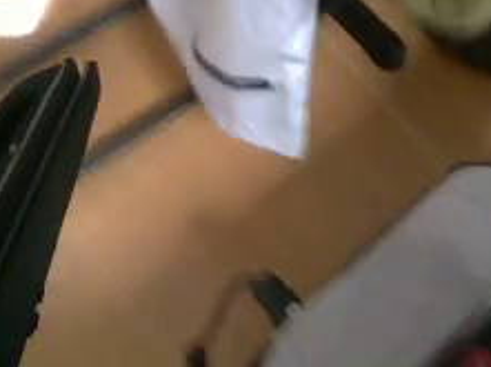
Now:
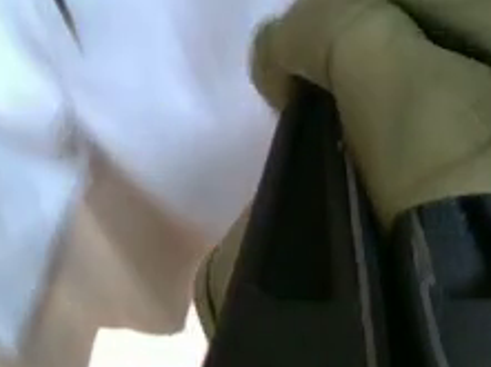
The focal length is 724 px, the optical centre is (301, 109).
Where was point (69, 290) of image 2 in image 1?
out of view
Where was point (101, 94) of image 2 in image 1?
out of view
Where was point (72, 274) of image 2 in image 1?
out of view
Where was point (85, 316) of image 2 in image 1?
out of view
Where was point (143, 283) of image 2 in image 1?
out of view
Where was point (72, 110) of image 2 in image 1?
out of view
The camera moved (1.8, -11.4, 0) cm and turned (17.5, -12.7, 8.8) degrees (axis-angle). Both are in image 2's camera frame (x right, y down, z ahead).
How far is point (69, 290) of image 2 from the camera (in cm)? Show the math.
Match in image 1: out of view, so can't triangulate
Depth by eye: about 83.0 cm
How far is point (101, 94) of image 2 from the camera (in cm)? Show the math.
Match in image 1: out of view, so can't triangulate
Depth by eye: about 49.8 cm
